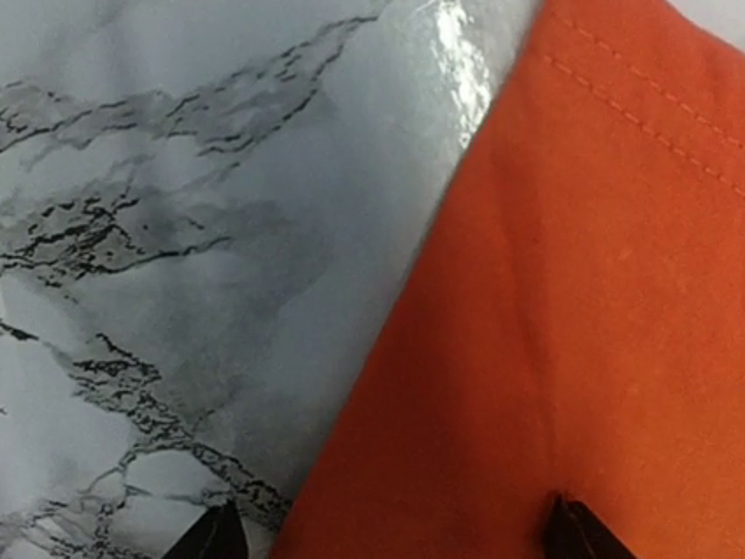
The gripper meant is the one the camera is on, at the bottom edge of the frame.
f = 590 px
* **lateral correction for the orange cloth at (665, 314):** right
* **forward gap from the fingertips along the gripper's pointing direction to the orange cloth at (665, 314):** 12 millimeters
